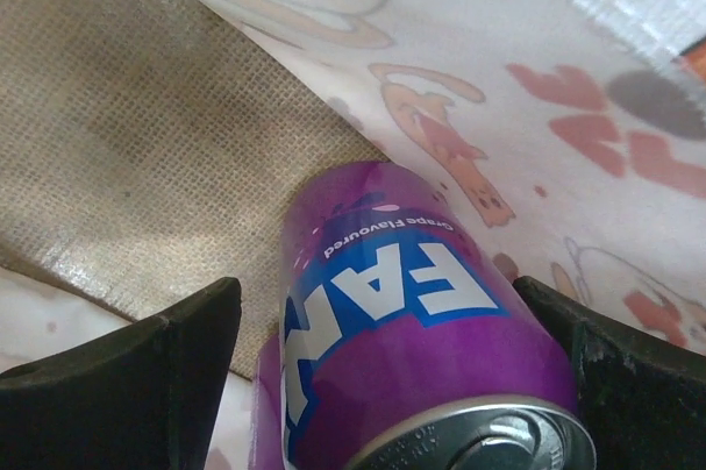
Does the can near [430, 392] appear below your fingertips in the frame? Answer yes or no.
Yes
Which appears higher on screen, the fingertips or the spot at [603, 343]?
The fingertips
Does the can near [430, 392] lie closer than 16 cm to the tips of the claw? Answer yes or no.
Yes
